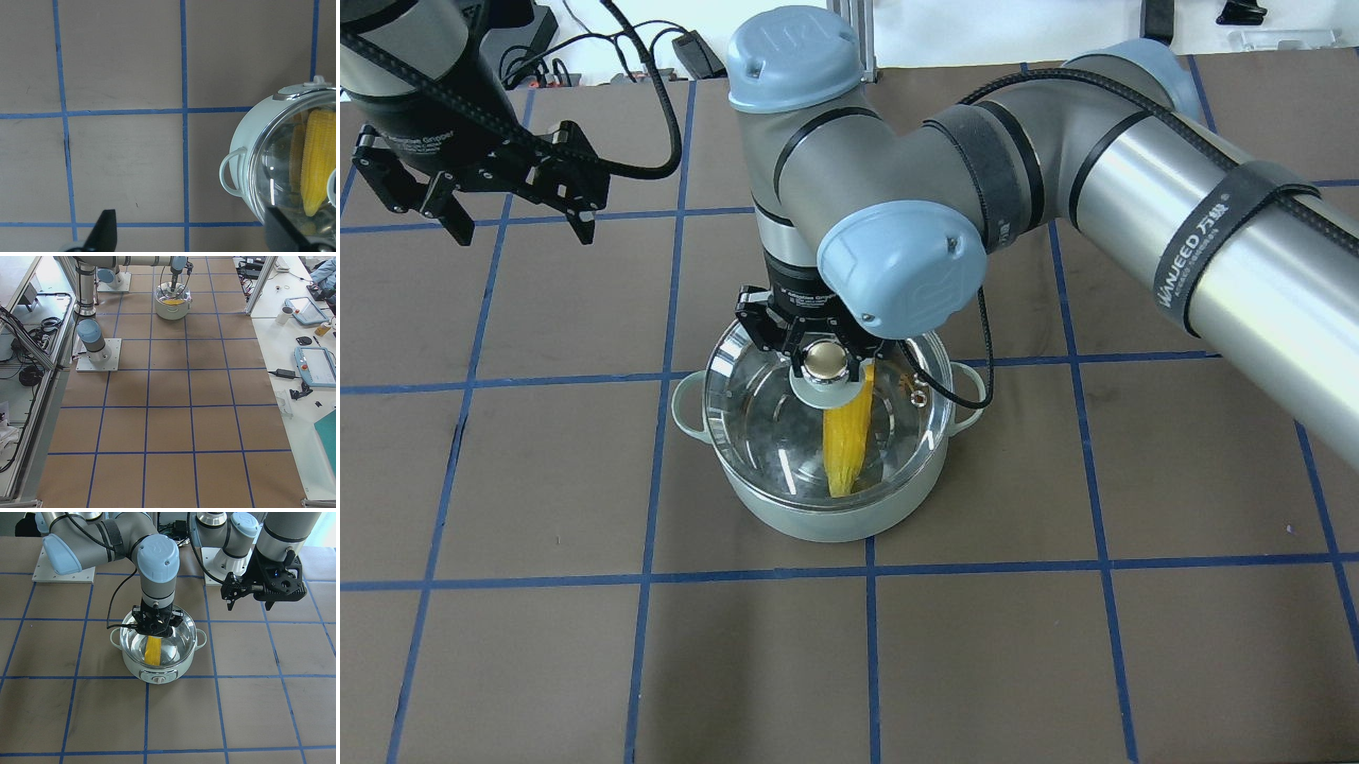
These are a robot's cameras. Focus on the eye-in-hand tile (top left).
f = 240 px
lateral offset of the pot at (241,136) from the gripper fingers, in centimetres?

10.4 centimetres right

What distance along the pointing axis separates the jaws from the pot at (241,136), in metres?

0.238 metres

